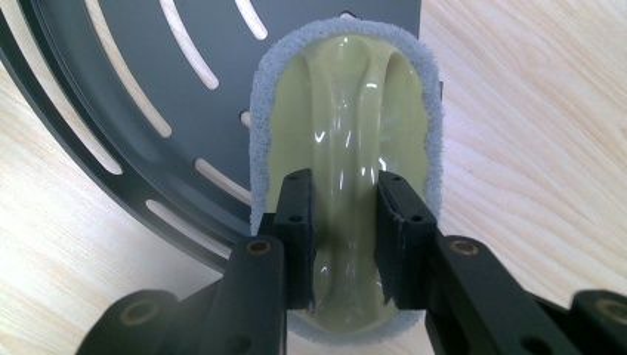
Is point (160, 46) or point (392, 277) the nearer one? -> point (392, 277)
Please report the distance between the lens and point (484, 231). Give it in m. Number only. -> 0.211
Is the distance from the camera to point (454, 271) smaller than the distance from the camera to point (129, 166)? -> yes
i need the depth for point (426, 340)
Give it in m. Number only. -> 0.223
